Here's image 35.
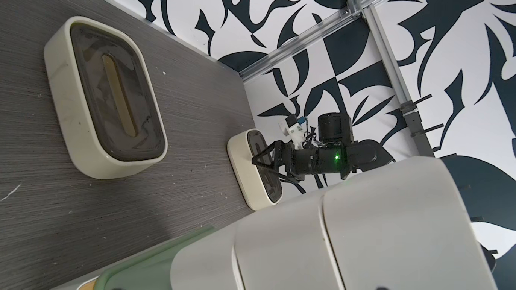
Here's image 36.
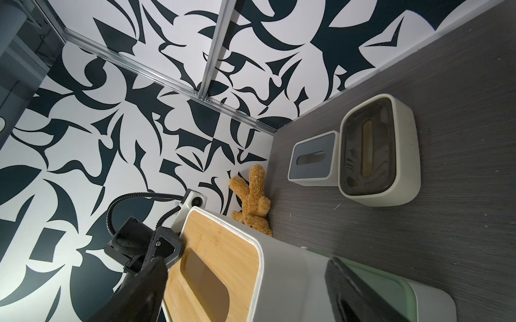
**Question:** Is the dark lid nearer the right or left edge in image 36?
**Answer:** right

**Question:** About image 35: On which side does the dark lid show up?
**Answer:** left

